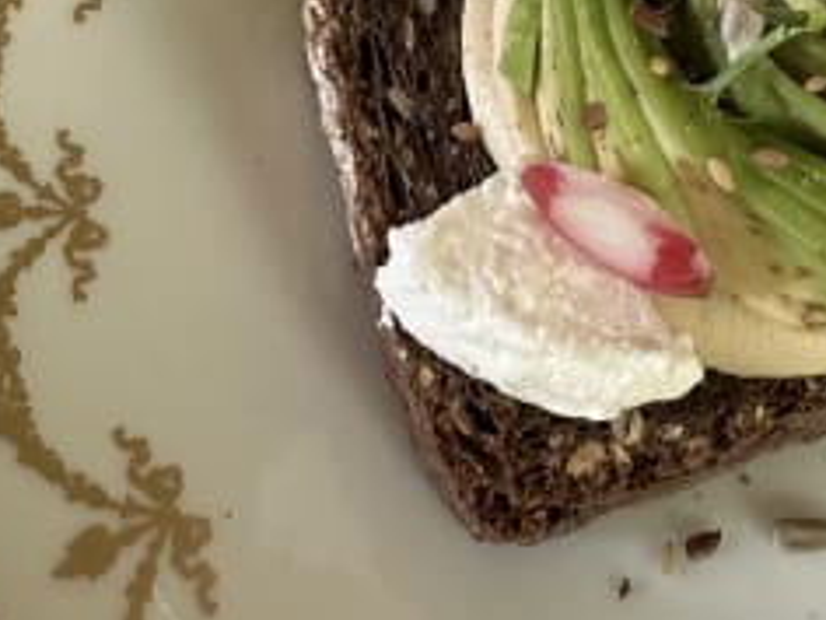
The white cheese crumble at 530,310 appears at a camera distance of 35 centimeters.
